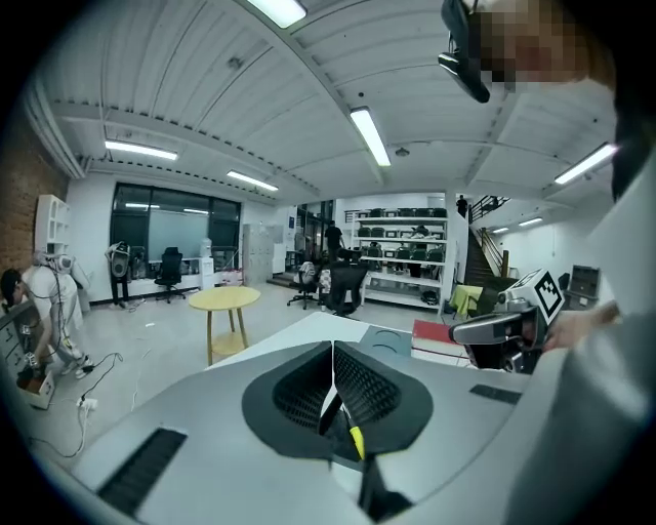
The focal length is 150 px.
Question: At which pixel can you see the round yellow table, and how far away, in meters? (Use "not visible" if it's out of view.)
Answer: [226, 300], 1.05 metres

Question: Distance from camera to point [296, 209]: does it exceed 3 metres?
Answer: Yes

